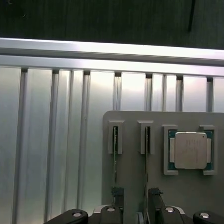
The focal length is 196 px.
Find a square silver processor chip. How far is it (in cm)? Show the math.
Location: (190, 150)
Edge pixels: (190, 132), (190, 169)
Size in the image = 169 - 132 = 37 px
True size ≈ 4.3 cm
Depth = focal length · true size / size in the image = 196 · 4.3 / 37 = 22.8 cm
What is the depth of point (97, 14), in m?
1.119
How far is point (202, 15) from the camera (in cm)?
115.1
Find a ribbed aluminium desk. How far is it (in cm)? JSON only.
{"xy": [33, 148], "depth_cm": 24.3}
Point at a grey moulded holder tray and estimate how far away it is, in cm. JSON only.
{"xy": [127, 122], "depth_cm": 24.2}
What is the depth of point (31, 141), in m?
0.244
